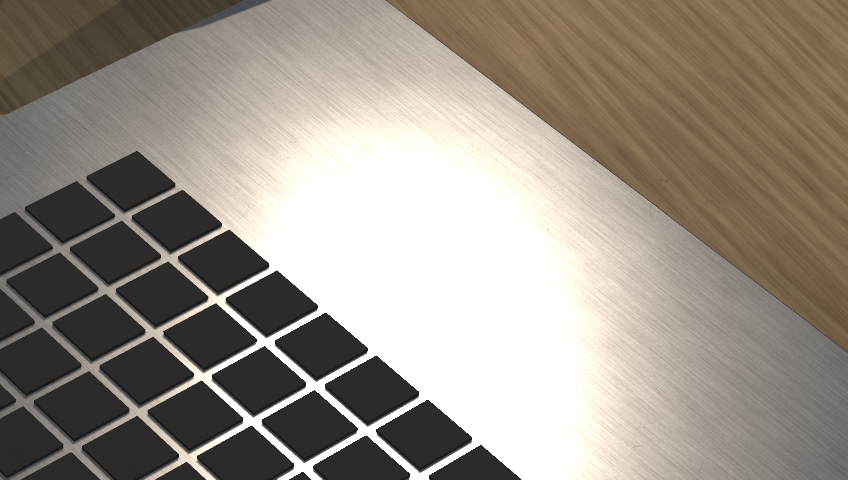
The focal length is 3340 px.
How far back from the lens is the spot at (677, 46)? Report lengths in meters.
The distance from the camera to the spot at (677, 46) is 0.913 m.

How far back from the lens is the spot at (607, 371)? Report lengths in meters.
The distance from the camera to the spot at (607, 371) is 0.800 m.

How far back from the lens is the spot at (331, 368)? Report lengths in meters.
The distance from the camera to the spot at (331, 368) is 0.796 m.

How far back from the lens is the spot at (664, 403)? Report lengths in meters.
The distance from the camera to the spot at (664, 403) is 0.793 m.

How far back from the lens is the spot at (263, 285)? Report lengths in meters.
The distance from the camera to the spot at (263, 285) is 0.817 m.

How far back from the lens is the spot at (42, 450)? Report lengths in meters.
The distance from the camera to the spot at (42, 450) is 0.772 m.

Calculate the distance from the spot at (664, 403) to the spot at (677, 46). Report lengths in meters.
The distance from the spot at (664, 403) to the spot at (677, 46) is 0.151 m.

